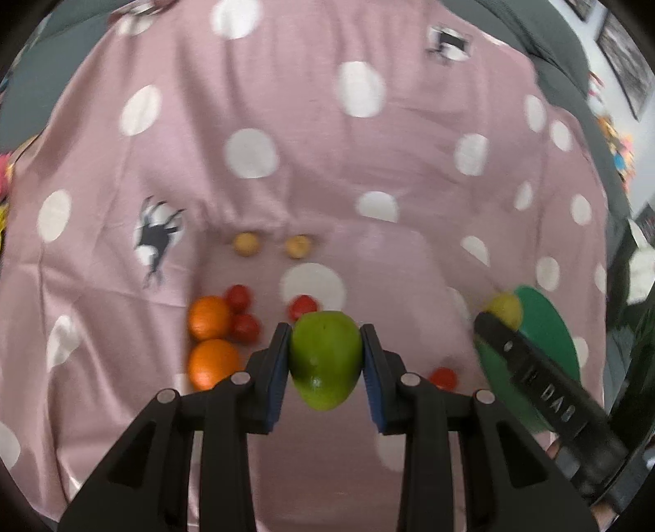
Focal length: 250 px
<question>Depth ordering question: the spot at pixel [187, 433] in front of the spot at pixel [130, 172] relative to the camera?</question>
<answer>Yes.</answer>
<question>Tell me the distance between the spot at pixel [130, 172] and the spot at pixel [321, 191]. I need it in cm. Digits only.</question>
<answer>26.1</answer>
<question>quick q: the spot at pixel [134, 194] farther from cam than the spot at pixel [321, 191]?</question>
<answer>No.</answer>
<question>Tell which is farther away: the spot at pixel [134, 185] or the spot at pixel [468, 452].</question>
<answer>spot at pixel [134, 185]</answer>
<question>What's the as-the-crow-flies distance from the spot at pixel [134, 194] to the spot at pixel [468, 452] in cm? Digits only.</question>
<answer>35.7</answer>
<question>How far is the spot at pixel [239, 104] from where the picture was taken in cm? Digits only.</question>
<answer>25.5</answer>
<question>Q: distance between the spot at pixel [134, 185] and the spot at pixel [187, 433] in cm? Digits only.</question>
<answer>30.0</answer>
